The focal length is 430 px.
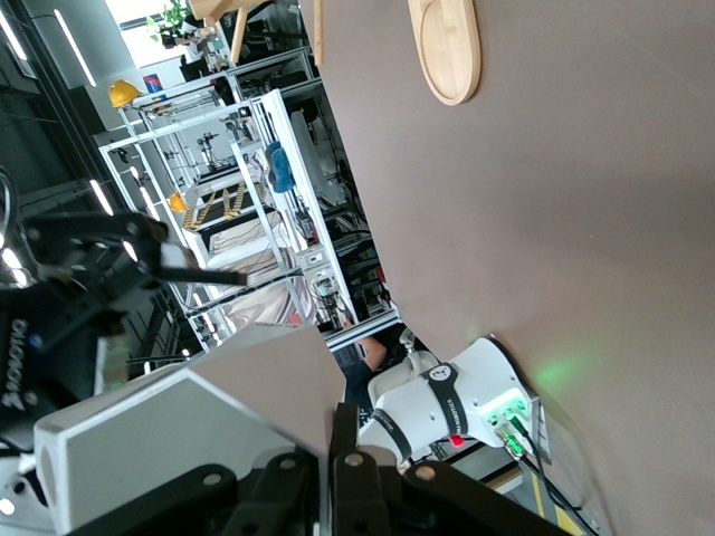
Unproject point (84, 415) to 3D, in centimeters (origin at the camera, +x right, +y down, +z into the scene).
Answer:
(-9.4, 5.0, 14.6)

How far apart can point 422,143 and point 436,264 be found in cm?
26.5

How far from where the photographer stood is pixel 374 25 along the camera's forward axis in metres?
0.74

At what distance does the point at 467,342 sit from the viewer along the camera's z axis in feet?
2.97

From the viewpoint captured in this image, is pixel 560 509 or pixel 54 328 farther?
pixel 560 509

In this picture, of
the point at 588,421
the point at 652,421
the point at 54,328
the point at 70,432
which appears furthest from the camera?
the point at 588,421

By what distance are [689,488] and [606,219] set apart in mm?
302

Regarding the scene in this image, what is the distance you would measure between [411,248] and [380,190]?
17.1cm

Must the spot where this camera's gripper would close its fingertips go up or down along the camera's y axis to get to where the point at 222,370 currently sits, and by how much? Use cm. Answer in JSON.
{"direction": "up", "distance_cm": 2.4}

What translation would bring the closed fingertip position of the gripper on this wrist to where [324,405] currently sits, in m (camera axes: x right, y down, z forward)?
(-0.002, -0.011, -0.010)

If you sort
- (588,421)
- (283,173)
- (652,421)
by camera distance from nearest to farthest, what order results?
1. (652,421)
2. (588,421)
3. (283,173)

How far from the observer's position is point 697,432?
1.357ft

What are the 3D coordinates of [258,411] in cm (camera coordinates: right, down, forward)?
(-3.3, 4.5, 13.8)

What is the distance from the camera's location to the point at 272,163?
107.15 inches

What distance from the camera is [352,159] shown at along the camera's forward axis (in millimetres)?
1204

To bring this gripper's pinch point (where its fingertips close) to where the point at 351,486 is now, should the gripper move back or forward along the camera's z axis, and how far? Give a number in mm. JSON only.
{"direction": "back", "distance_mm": 60}

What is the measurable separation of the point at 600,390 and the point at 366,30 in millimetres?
698

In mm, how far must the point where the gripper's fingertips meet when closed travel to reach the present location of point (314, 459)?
40

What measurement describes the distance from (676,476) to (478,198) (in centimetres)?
40.8

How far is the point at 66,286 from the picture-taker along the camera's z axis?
0.778ft

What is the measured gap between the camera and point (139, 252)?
0.24 meters

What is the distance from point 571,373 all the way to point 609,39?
1.352 feet

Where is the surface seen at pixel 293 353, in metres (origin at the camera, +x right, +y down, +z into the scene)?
(-0.028, 0.034, 0.177)

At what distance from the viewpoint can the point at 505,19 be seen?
0.45 meters

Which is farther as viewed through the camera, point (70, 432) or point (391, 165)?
point (391, 165)

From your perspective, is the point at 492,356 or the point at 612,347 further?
the point at 492,356

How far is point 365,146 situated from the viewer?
104.6cm
